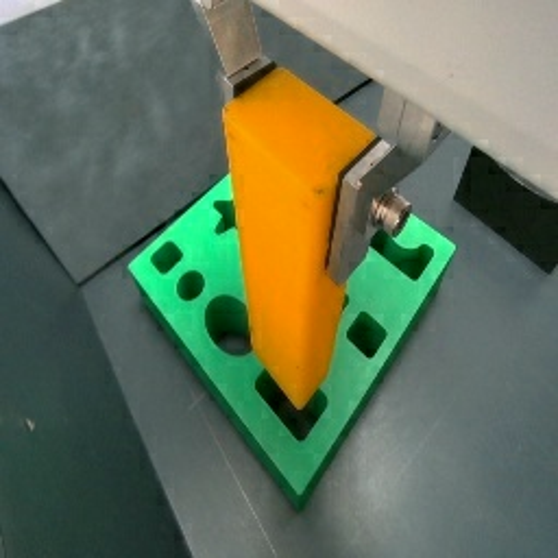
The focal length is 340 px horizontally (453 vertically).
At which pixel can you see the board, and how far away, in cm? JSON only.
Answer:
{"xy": [395, 328], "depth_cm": 29.0}

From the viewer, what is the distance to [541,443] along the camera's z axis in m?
0.289

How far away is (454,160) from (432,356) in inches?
9.31

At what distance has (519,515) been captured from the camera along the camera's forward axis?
26.6cm

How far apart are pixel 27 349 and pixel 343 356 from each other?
0.240m

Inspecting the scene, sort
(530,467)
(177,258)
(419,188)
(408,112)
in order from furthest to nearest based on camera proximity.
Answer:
1. (419,188)
2. (177,258)
3. (530,467)
4. (408,112)

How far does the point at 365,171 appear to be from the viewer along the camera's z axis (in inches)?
4.11

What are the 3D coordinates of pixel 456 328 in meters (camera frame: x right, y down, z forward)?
(0.186, 0.035, 0.343)

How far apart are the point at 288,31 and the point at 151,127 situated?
22.3 centimetres

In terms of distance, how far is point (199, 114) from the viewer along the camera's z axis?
0.436m

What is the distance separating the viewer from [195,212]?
0.367 meters

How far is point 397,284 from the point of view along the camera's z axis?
0.310 m

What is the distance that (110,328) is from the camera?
0.365m

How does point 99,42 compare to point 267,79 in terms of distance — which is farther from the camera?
point 99,42

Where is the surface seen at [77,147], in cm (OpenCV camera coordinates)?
(-21.9, -11.3, 38.1)

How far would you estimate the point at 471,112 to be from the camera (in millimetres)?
66

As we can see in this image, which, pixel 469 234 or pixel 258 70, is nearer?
pixel 258 70

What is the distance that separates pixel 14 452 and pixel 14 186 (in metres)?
0.263
